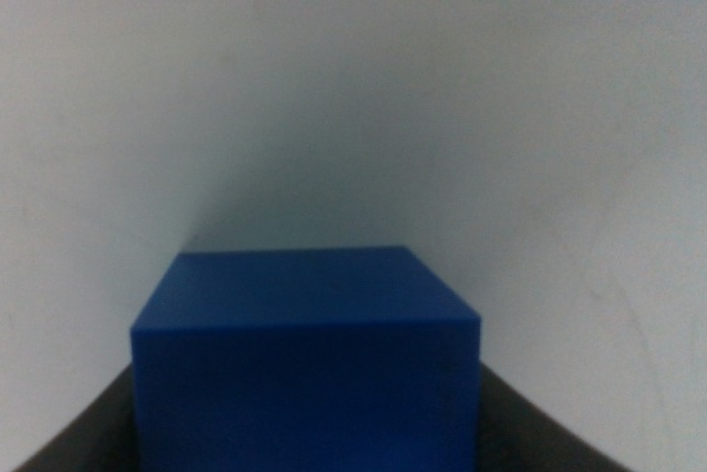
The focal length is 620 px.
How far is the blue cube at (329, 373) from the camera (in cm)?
9.7
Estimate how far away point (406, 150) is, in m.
0.143
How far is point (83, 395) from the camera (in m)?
0.155
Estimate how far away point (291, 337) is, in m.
0.096
